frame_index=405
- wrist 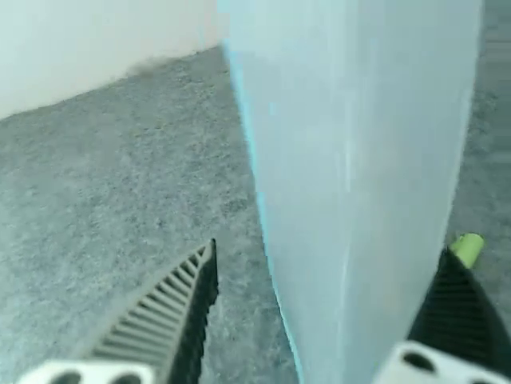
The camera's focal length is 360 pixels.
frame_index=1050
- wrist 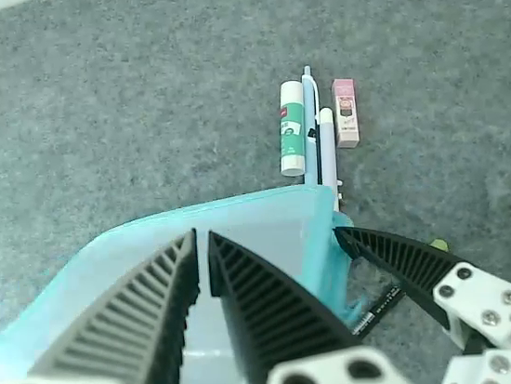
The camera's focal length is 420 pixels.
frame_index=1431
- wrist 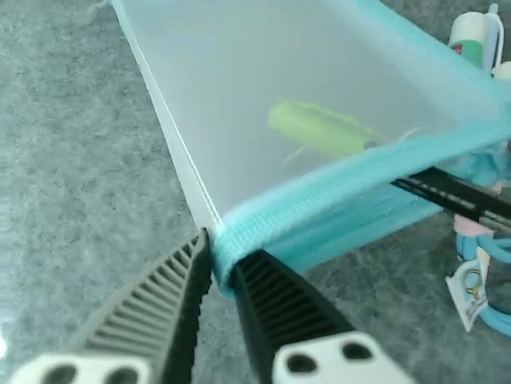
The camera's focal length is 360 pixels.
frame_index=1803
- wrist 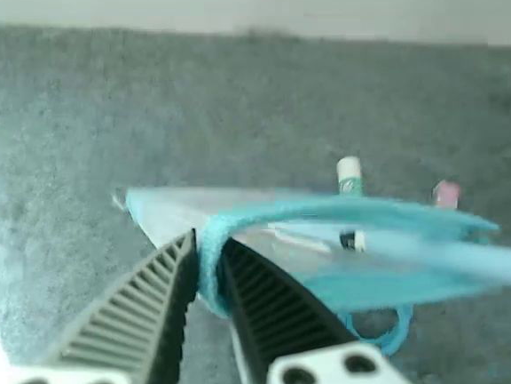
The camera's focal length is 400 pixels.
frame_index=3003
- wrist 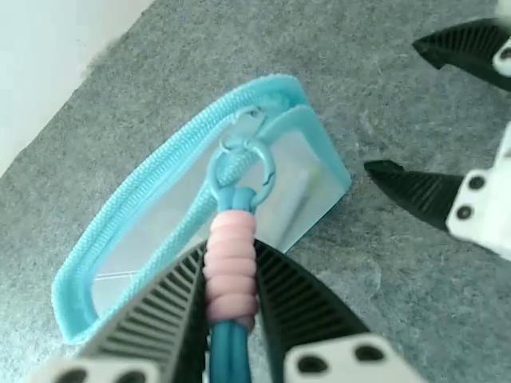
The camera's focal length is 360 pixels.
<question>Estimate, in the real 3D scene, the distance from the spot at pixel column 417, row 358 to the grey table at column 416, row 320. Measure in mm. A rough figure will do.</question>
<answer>28 mm</answer>
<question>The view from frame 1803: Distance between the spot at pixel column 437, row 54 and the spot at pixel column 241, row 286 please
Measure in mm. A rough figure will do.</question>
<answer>482 mm</answer>
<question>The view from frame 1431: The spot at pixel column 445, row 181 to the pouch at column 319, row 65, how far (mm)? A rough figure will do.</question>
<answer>90 mm</answer>
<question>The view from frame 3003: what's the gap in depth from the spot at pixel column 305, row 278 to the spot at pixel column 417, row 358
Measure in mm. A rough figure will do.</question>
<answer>173 mm</answer>
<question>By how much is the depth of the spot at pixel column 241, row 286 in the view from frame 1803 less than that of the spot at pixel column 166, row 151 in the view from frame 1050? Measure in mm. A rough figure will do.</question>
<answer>260 mm</answer>
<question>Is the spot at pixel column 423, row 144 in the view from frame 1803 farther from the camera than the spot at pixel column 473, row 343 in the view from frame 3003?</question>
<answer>yes</answer>
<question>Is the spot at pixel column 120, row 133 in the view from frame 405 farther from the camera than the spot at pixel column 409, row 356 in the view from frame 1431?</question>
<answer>yes</answer>
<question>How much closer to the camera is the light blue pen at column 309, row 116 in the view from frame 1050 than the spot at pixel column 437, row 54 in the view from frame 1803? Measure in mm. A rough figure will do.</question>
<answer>121 mm</answer>
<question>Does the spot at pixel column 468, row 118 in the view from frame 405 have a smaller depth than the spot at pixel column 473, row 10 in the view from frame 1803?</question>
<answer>yes</answer>
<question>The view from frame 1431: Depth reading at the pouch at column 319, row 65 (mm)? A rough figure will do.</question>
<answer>182 mm</answer>
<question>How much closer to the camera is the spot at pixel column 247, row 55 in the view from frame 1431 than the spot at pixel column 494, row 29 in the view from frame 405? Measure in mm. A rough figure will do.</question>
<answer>146 mm</answer>
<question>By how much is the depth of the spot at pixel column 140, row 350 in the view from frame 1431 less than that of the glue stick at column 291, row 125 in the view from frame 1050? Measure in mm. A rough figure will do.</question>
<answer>286 mm</answer>
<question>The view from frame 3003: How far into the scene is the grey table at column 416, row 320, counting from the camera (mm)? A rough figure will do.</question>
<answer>281 mm</answer>
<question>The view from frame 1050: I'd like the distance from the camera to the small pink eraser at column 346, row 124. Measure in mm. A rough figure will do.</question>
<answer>361 mm</answer>
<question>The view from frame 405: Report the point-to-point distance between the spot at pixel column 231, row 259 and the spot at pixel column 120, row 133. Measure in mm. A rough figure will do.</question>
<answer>183 mm</answer>
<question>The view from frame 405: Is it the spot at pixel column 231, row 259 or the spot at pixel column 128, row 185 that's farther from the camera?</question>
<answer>the spot at pixel column 128, row 185</answer>
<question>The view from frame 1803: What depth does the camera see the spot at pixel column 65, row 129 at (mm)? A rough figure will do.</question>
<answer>384 mm</answer>
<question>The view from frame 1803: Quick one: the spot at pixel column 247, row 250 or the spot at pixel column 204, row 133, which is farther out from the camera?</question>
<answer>the spot at pixel column 204, row 133</answer>
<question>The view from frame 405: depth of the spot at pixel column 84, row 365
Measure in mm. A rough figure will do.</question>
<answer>74 mm</answer>
